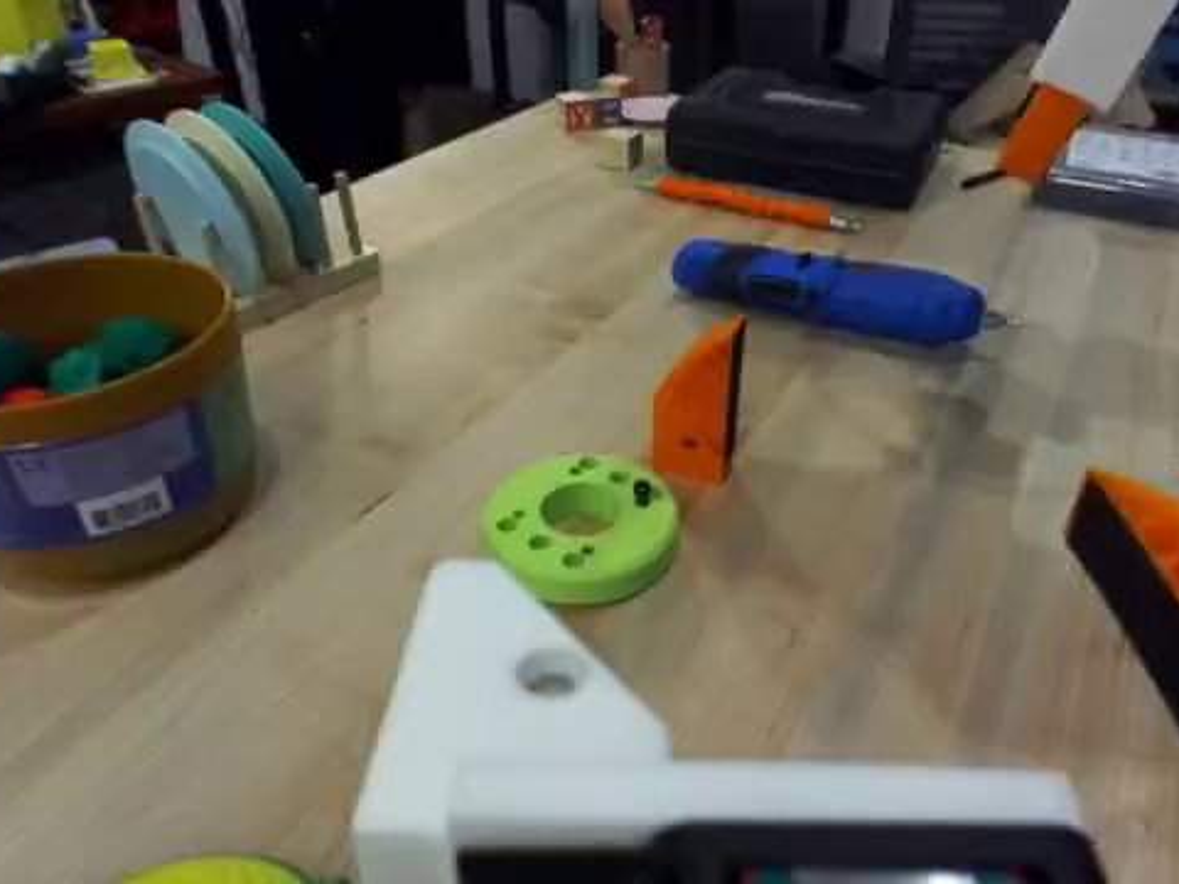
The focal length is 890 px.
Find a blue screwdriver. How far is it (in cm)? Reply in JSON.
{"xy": [895, 303], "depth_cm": 56.7}
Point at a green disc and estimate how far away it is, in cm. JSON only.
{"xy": [583, 511], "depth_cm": 43.1}
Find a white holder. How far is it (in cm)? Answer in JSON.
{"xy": [283, 298], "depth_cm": 59.4}
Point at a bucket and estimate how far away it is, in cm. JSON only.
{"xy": [92, 482], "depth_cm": 35.6}
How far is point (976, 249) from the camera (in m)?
0.71
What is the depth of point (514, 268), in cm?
66.8
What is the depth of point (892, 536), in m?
0.43
